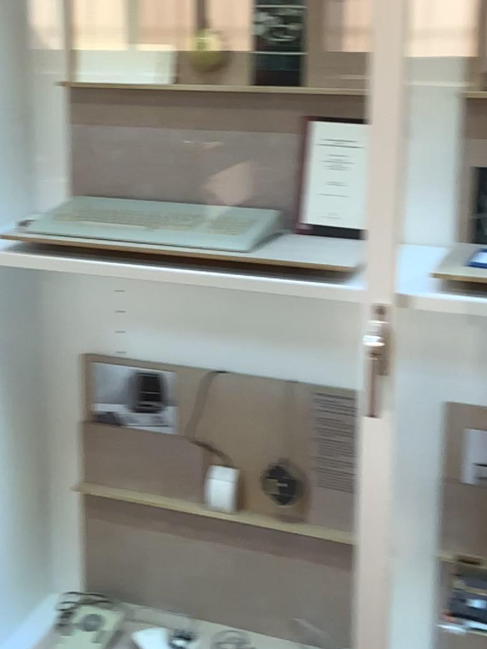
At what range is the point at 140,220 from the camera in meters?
1.98

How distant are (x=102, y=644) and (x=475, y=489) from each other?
873 millimetres

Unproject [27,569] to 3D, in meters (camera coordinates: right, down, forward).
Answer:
(-0.53, 0.60, 2.53)

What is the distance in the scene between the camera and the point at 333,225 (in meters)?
1.96

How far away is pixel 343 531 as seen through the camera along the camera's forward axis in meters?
2.19

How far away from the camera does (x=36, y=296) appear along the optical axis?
7.56ft

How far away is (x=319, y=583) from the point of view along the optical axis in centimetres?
227

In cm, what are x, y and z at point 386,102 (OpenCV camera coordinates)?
(26, -40, 180)

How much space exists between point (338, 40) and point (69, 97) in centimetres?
61

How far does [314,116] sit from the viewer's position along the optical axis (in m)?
1.96

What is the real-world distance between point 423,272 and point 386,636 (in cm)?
70

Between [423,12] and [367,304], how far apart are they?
1.94 ft

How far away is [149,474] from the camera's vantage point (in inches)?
93.1

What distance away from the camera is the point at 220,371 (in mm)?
2243

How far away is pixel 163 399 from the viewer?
7.56 ft

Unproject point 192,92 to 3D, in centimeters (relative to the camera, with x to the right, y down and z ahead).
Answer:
(-11, -48, 203)
